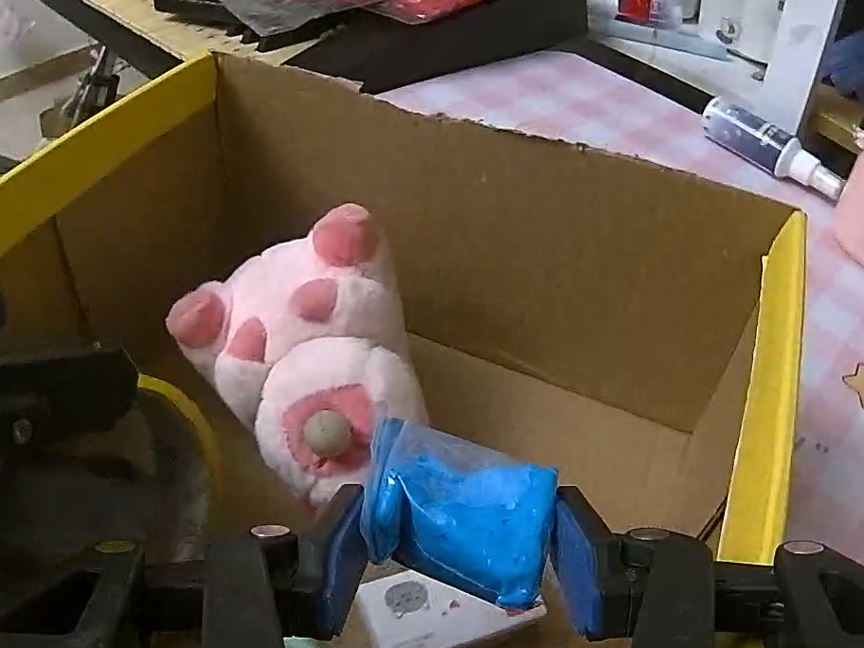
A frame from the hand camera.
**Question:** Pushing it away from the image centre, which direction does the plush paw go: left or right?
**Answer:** left

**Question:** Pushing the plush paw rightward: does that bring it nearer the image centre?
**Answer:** yes

